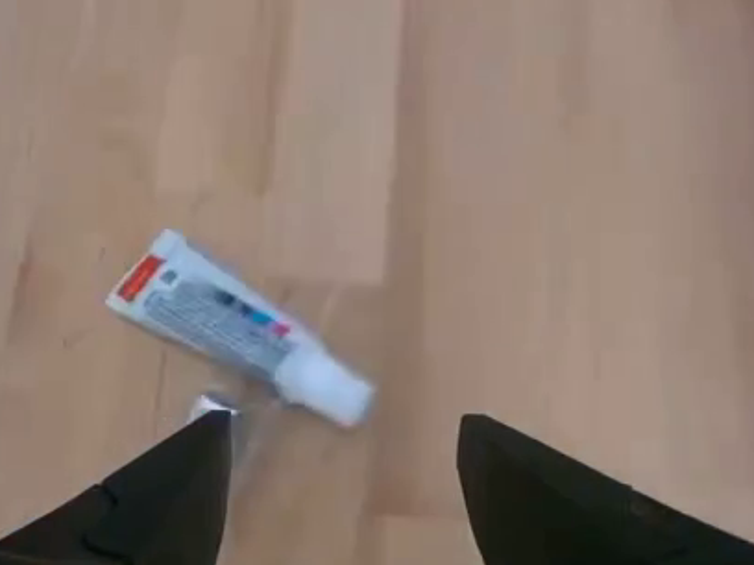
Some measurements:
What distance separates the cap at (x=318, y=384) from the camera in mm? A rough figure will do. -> Roughly 184 mm from the viewpoint.
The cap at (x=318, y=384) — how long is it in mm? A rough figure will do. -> I make the cap at (x=318, y=384) about 30 mm.
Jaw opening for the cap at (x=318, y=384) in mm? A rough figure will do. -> I'd estimate 17 mm.
